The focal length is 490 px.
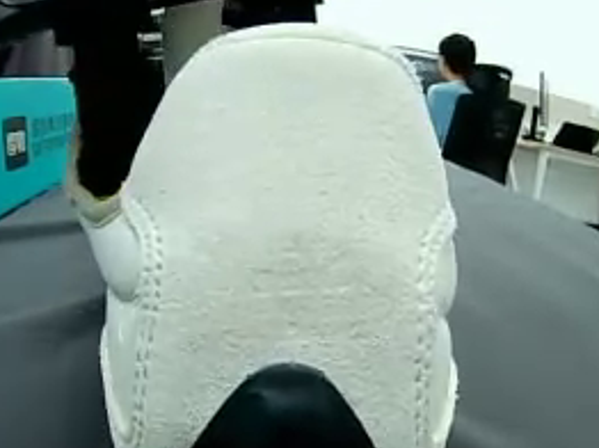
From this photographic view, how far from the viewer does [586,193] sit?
343.9 cm

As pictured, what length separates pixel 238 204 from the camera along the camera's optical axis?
0.082 meters

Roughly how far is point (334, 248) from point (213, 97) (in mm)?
35

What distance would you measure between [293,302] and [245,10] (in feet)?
0.297

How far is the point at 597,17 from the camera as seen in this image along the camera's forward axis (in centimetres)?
313.3

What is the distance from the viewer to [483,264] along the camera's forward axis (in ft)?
1.128

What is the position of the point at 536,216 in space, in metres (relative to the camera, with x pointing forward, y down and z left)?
(0.539, -0.019, -0.286)

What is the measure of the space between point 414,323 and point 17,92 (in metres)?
0.505

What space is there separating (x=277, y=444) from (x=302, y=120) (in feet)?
0.180

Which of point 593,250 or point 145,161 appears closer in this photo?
point 145,161

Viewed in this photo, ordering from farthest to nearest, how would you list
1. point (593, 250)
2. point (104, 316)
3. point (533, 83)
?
point (533, 83)
point (593, 250)
point (104, 316)

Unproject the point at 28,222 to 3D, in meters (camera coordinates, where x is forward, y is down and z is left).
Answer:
(0.371, -0.009, 0.232)

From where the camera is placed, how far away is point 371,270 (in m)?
0.080

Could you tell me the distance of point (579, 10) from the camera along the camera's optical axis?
3109 millimetres

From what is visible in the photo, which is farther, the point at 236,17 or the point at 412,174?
the point at 236,17

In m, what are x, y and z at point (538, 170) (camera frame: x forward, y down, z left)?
(3.067, -0.428, -1.649)

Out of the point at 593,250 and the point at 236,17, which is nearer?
the point at 236,17

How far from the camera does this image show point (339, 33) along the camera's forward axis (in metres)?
0.090

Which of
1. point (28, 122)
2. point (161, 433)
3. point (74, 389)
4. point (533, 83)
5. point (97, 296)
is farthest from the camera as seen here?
point (533, 83)

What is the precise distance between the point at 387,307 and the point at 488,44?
359.6 centimetres

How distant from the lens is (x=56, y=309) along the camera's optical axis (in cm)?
23.2

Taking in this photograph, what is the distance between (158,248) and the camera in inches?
3.17

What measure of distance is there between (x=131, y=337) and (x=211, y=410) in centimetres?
1.9
